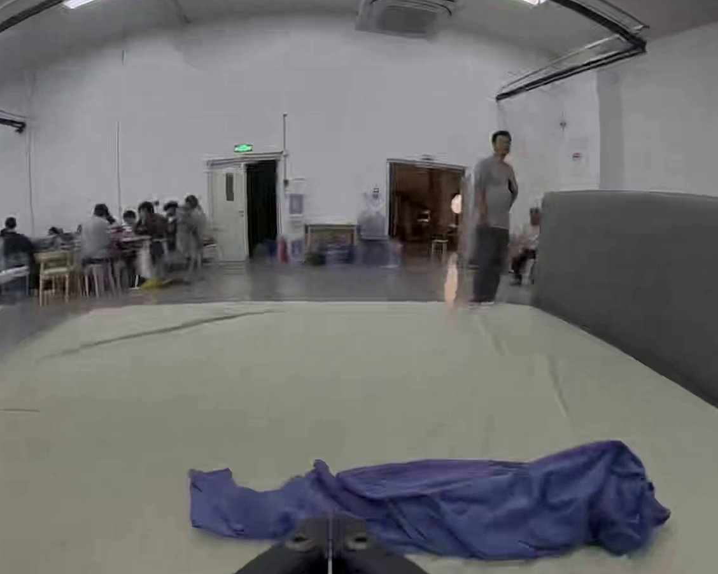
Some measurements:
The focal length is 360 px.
| camera range to point (596, 213) | 4 feet |
| closer one (point (89, 212), point (566, 216)) | point (566, 216) |
| point (178, 228) observed depth | 15 feet |
